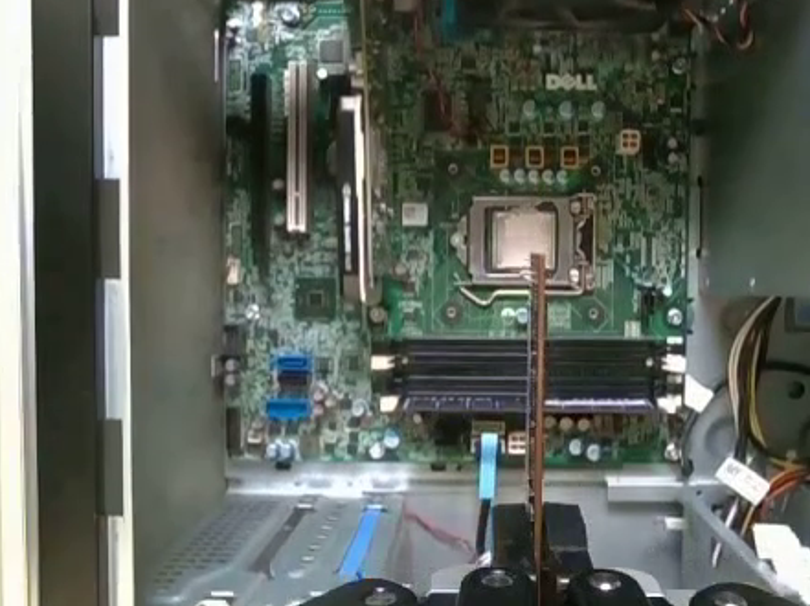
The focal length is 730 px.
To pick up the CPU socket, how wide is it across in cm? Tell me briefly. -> Just about 4.7 centimeters.
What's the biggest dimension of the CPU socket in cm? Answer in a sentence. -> It's about 7.1 centimeters long.
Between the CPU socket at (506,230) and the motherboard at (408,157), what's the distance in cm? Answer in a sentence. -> That's roughly 6.4 centimeters.
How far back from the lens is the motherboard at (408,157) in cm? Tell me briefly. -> 38.2 centimeters or so.
